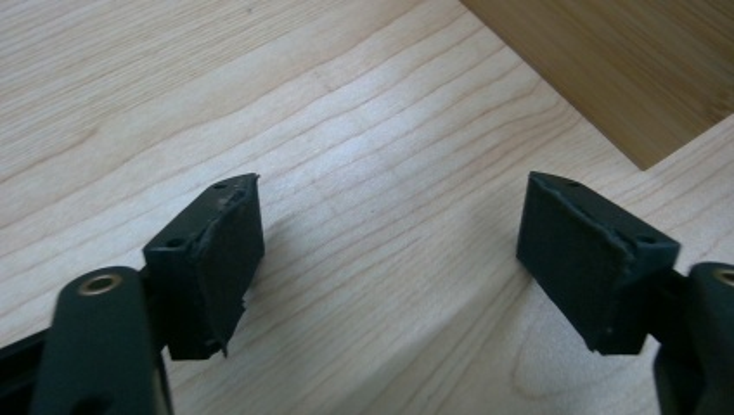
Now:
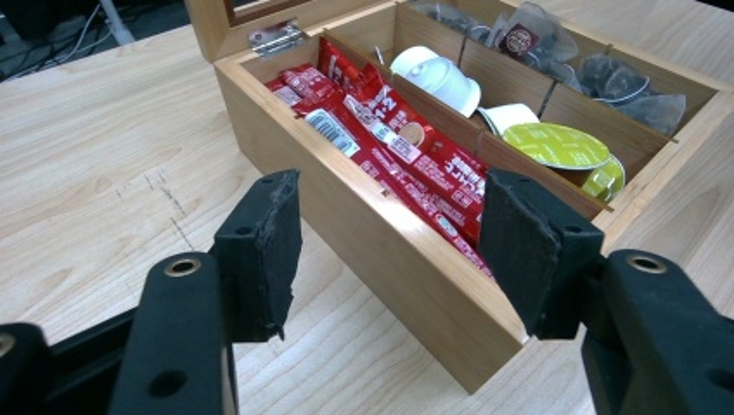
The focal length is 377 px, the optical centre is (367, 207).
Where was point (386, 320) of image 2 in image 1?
[504, 63]
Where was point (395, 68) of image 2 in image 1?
out of view
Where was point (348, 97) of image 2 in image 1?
out of view
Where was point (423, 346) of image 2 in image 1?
[563, 102]
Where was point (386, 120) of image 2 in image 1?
out of view
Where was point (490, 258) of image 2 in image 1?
on the gripper
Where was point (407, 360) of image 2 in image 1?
[537, 117]
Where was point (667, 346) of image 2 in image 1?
on the gripper
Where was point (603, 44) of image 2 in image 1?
out of view
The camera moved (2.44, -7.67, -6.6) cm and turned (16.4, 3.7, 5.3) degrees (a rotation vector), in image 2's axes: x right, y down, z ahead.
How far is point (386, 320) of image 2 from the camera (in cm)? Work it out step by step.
Match in image 1: (504, 63)
Lens distortion: small
Without the rotation = (504, 63) rotated by (-16.4, -3.7, -5.3) degrees = (461, 169)
Parallax in y = 169 - 320 = -151 px
Pixels from centre = 169 - 207 = -38 px
Depth = (focal length * move down - pixels from centre * move ahead) / parallax = (377 * (-7.67) - (-38) * (-6.6)) / (-151) = (-2891.59 - 250.8) / (-151) = -3142.39 / (-151) = 20.8 cm
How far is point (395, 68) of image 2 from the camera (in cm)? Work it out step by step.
Match in image 1: out of view, so can't triangulate
Depth: about 26.7 cm
